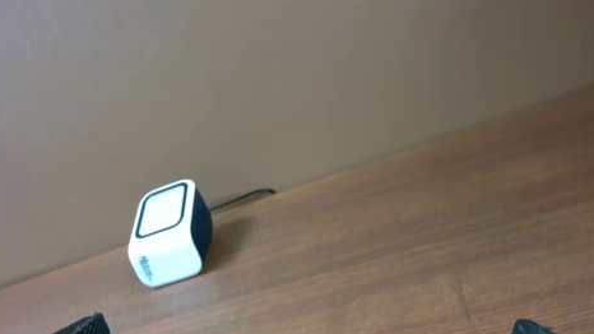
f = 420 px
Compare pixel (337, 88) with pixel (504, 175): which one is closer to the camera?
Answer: pixel (504, 175)
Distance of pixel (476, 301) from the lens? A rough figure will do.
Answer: approx. 31 cm
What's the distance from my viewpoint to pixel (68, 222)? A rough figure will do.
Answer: approx. 68 cm
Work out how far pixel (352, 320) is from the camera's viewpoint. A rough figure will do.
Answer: approx. 35 cm
